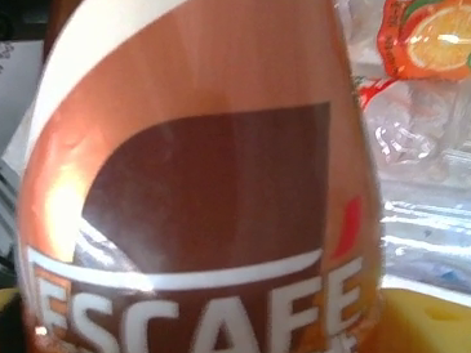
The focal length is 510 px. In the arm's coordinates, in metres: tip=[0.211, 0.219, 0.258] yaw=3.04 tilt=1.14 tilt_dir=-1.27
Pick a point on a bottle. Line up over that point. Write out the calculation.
Bottle: at (201, 208)
Where the gripper would land: (203, 314)
Gap right in the picture ≈ 0.027 m
Gap up in the picture ≈ 0.005 m
Picture right, in the arm's axes = (cos(yaw), sin(yaw)) = (cos(3.04), sin(3.04)) = (-0.995, 0.101)
Picture up, in the arm's axes = (-sin(yaw), cos(yaw)) = (-0.101, -0.995)
Move = gap right * picture right + gap up * picture up = 0.027 * (-0.995, 0.101) + 0.005 * (-0.101, -0.995) = (-0.027, -0.002) m
Target = tip + move = (0.211, 0.219) + (-0.027, -0.002) = (0.184, 0.217) m
Length of the move = sqrt((-0.027)^2 + (-0.002)^2) = 0.027 m
Lined up before moving (within 0.02 m)? 0.027 >= 0.02, so no
